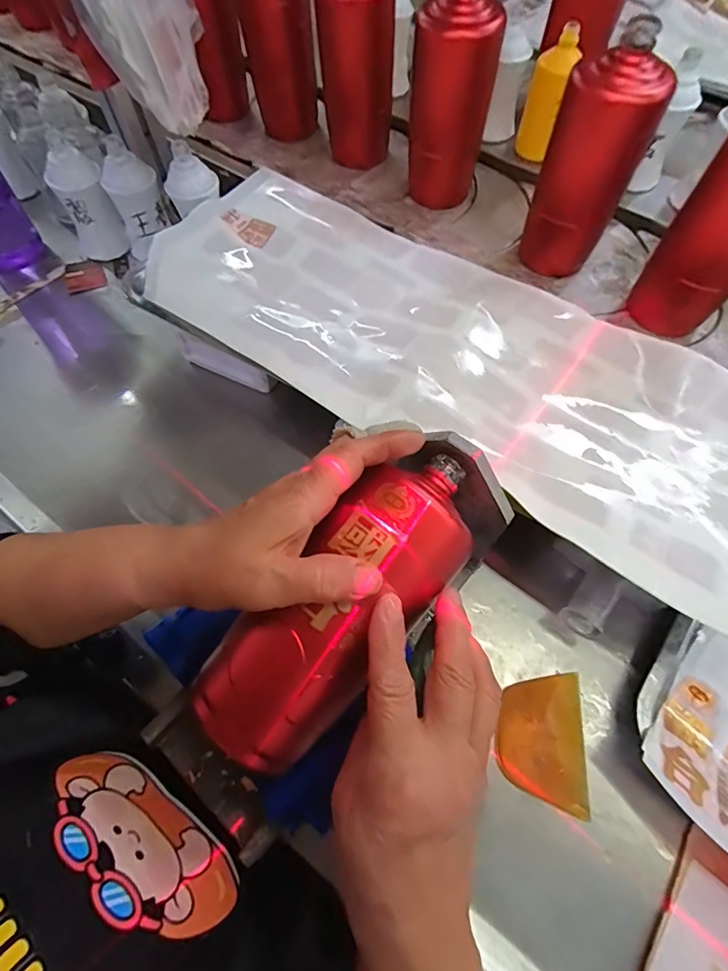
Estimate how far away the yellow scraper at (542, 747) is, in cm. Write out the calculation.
Endpoints: (565, 673), (578, 820)
Actual span ≈ 10.3 cm
Span in pixels = √((578 - 565)² + (820 - 673)²) = 148 px
Focal length ≈ 450 px
Depth = focal length · actual span / span in pixels = 450 · 10.3 / 148 = 31.3 cm
